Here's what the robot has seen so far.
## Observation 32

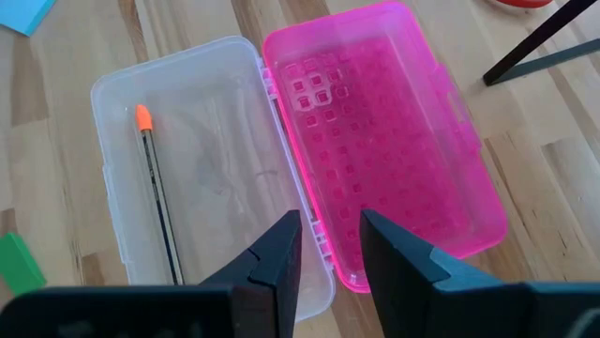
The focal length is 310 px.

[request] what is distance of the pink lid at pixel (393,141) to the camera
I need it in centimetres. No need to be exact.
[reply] 27 centimetres.
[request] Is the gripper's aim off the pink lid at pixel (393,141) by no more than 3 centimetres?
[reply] No.
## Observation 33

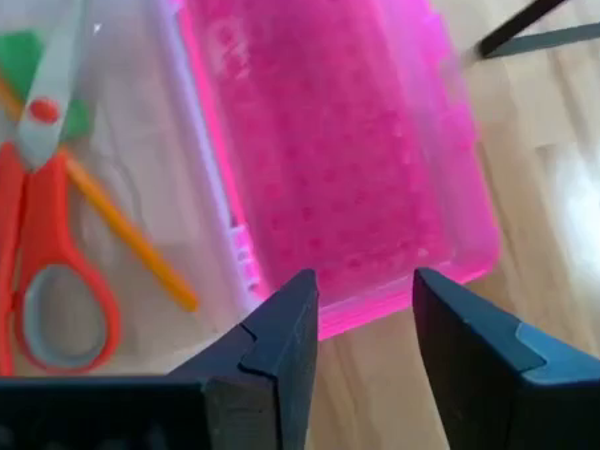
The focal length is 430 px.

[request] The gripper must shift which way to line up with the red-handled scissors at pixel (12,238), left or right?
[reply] Left.
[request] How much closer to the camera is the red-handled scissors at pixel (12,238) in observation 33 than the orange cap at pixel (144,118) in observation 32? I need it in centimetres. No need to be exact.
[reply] 9 centimetres.
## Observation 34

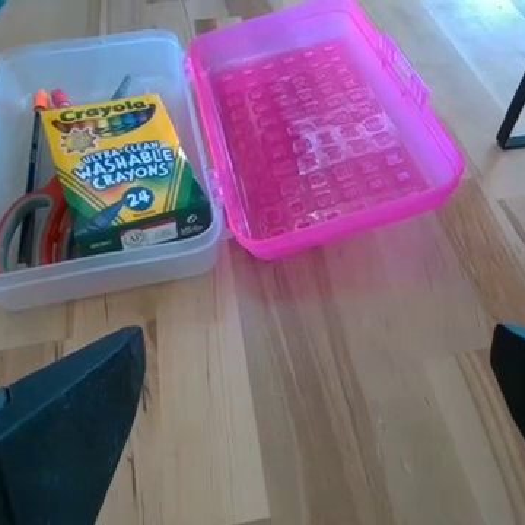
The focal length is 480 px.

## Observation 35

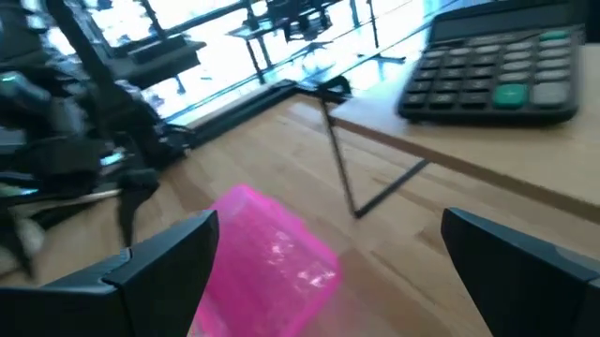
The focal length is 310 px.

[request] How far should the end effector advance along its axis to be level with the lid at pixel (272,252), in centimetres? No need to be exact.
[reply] 22 centimetres.
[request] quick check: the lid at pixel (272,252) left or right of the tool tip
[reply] Left.
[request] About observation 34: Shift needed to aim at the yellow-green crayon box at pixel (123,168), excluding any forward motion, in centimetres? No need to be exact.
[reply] 10 centimetres left / 1 centimetre up.
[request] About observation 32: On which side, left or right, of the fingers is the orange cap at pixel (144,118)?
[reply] Left.
